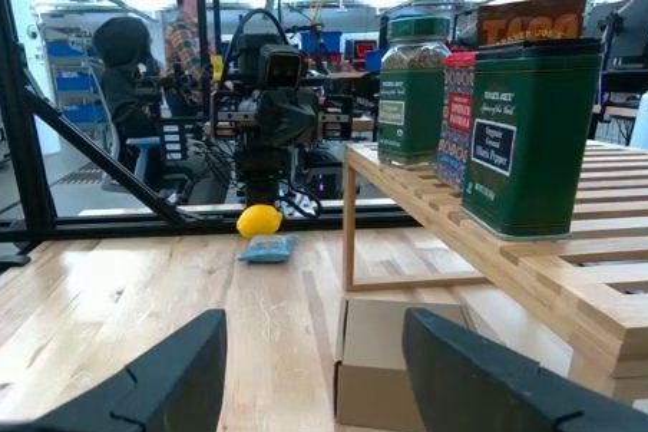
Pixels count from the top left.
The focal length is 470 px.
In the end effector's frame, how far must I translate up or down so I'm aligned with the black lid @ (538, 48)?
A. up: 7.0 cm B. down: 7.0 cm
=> A. up: 7.0 cm
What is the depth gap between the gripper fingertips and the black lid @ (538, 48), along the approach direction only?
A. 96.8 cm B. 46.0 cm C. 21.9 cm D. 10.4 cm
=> D. 10.4 cm
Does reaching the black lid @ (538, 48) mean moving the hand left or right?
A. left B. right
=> B. right
